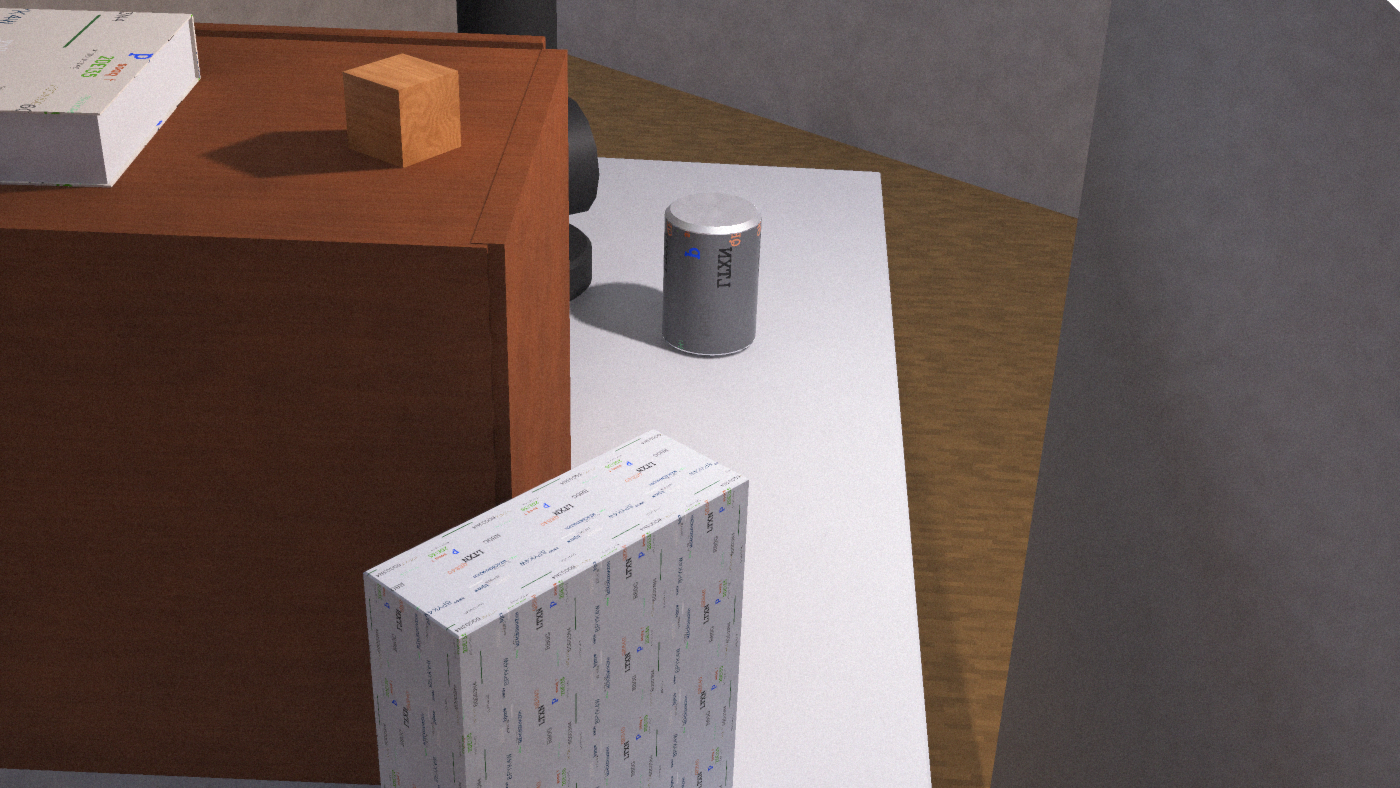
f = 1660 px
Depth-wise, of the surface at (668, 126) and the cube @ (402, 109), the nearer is the cube @ (402, 109).
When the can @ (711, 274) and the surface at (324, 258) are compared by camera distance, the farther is the can @ (711, 274).
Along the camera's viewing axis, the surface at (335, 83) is 0.9 m out.
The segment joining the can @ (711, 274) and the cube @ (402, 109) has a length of 0.5 m.
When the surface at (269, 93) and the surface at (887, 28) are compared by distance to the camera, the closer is the surface at (269, 93).
